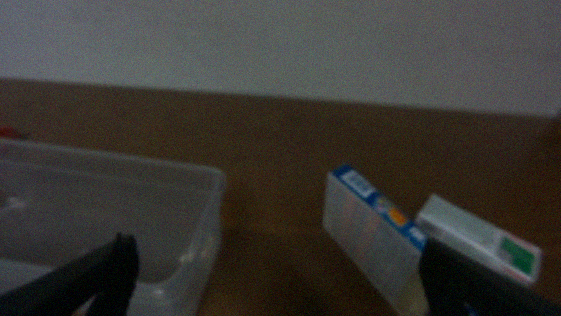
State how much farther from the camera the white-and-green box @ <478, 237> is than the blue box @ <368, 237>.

The white-and-green box @ <478, 237> is farther by 4.5cm.

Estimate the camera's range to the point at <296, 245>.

Looks like 33.7cm.

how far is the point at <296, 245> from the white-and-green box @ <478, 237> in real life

They're about 20.4cm apart.

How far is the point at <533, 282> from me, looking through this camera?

About 31.0cm.

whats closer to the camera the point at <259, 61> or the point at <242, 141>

The point at <242, 141> is in front.

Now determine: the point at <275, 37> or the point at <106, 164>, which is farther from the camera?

Probably the point at <275, 37>.

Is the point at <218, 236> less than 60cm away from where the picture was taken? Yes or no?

Yes

